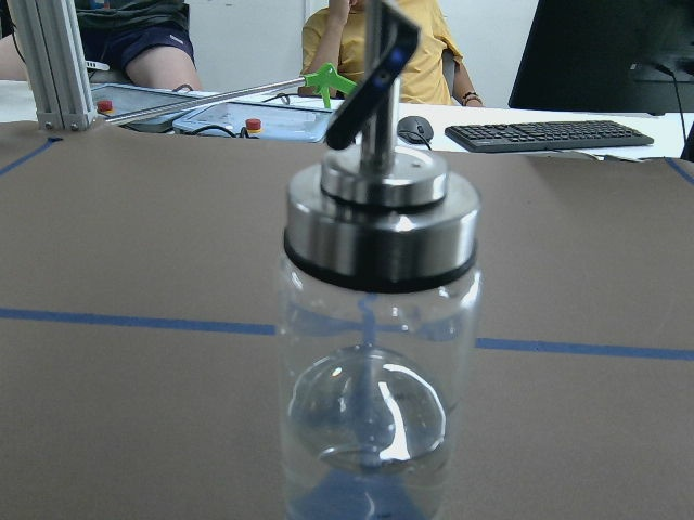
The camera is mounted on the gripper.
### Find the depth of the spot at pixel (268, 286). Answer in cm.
~38.0 centimetres.

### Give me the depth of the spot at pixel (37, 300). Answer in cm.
~34.9 centimetres.

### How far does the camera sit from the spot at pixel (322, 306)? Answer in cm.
~12.2 centimetres.

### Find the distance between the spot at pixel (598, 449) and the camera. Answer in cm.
~26.6 centimetres.

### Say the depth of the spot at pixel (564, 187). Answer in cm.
~58.7 centimetres.

